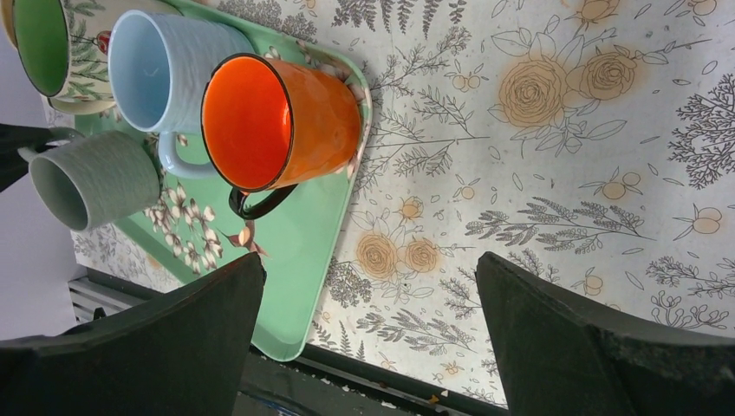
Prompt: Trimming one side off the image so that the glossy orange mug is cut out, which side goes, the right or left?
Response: left

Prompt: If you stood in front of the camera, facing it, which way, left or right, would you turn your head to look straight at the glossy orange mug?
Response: right

